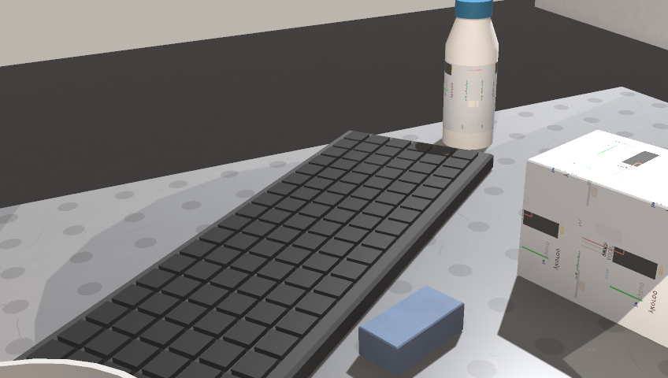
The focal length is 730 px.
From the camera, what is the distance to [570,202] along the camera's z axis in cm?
39.3

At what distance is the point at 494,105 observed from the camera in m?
0.616

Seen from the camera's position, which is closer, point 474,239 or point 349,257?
point 349,257

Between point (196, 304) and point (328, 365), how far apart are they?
3.19 inches

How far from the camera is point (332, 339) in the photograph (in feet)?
1.234

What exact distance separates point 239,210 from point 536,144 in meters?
0.277

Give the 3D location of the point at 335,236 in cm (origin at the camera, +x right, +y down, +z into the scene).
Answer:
(0.1, 3.0, 45.6)

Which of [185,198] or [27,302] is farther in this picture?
[185,198]

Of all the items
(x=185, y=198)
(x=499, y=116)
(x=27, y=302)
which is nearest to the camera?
(x=27, y=302)

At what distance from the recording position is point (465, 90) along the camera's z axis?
600 millimetres

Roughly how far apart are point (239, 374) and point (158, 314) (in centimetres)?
6.9

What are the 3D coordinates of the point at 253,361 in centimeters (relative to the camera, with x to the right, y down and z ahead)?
(-3.8, 8.2, 34.8)

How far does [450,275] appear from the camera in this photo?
0.443m

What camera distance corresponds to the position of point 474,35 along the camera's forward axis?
0.584 metres

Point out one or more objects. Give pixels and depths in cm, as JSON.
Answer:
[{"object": "bottle", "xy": [470, 77], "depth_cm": 59.4}, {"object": "keyboard", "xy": [279, 267], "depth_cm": 42.5}, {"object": "block", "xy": [410, 330], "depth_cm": 36.5}]

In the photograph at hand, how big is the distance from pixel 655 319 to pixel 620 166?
0.082 m

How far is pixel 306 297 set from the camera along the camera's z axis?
1.300ft

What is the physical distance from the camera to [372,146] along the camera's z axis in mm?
589
